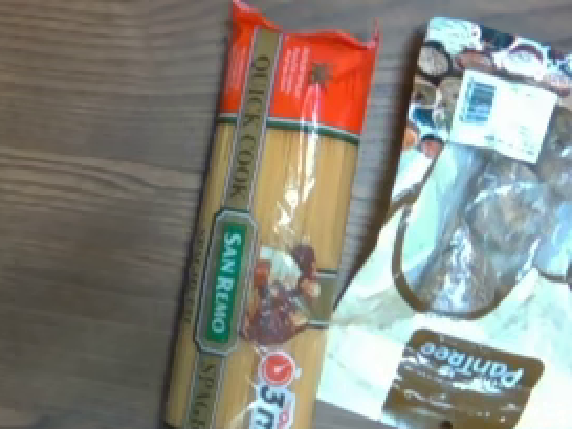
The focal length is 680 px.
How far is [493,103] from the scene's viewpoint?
1.290ft

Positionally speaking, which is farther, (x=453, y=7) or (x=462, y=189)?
(x=453, y=7)

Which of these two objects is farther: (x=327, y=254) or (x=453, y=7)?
(x=453, y=7)

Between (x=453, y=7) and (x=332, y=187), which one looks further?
(x=453, y=7)

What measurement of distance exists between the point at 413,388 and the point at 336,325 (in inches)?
2.14

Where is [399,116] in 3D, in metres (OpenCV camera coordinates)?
(0.063, -0.057, 0.420)

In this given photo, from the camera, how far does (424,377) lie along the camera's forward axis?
1.303 feet

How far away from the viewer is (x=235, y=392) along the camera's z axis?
1.211 feet

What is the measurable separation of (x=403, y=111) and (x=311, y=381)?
166 mm

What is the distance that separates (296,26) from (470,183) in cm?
13.4

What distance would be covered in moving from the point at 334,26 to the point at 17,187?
213 mm

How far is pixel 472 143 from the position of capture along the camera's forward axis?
0.392 metres

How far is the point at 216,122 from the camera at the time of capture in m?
0.395

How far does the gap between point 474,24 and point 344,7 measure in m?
0.072

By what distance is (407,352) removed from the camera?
396 mm

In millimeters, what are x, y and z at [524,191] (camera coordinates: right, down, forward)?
(124, -12, 396)

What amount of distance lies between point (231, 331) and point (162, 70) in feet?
0.531

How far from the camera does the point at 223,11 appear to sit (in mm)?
412

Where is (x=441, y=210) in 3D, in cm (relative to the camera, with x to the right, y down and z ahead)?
(8.1, -0.2, 39.2)

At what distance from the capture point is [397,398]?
0.402m

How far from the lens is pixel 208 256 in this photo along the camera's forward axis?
0.380m
